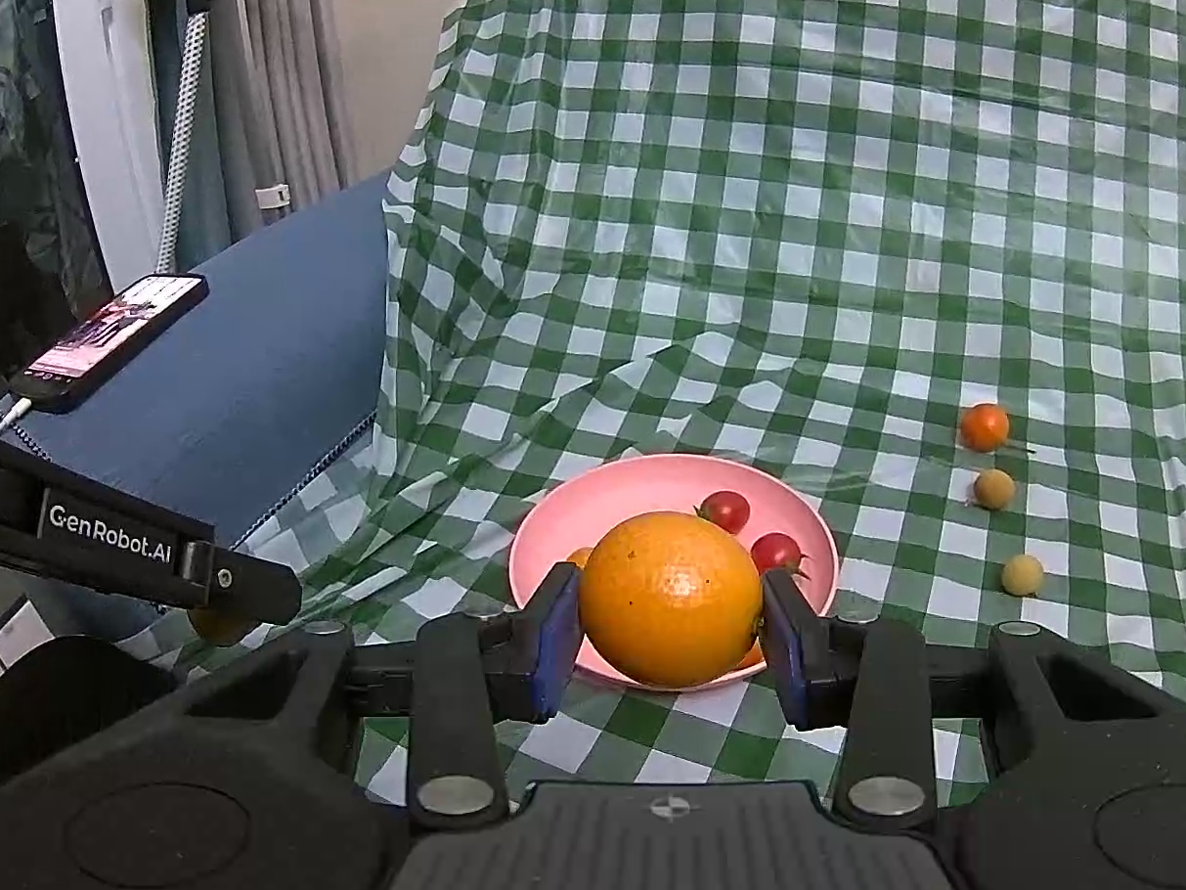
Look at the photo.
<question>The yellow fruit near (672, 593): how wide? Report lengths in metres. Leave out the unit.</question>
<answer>0.032</answer>
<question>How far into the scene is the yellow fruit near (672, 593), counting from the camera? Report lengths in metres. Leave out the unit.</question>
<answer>0.121</answer>
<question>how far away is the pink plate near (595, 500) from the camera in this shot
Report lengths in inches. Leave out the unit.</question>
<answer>19.4</answer>
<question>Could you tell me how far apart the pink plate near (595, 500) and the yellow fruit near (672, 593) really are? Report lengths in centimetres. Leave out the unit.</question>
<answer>37.6</answer>
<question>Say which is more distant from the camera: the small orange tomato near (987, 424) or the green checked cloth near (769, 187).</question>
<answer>green checked cloth</answer>
